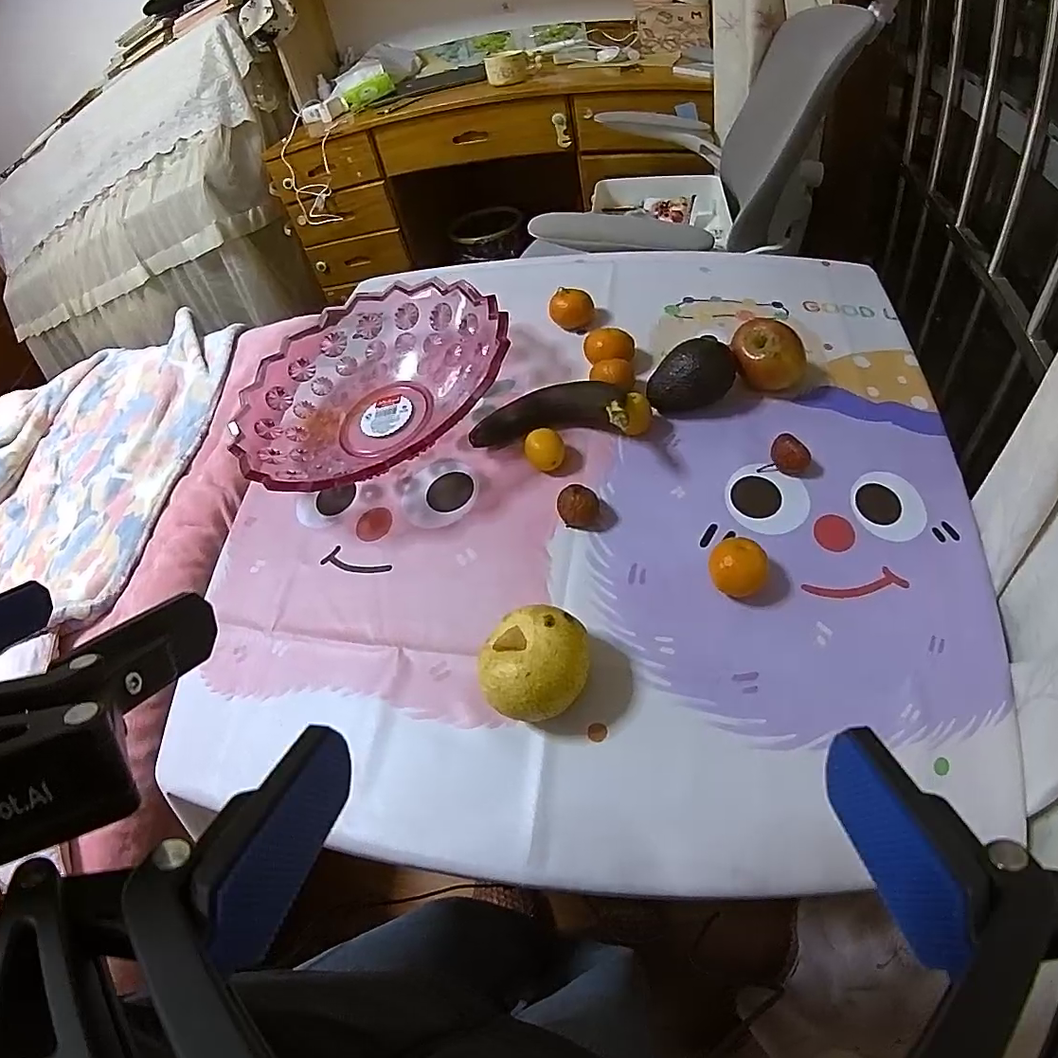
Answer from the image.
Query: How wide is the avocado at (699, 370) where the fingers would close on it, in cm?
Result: Maybe 5.5 centimeters.
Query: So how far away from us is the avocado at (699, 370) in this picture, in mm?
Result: Estimated at 448 millimeters.
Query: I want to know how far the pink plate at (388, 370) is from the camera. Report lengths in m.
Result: Around 0.550 meters.
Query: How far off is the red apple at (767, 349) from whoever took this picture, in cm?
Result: Maybe 44.9 centimeters.
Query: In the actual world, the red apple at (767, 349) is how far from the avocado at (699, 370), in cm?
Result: Just about 6.5 centimeters.
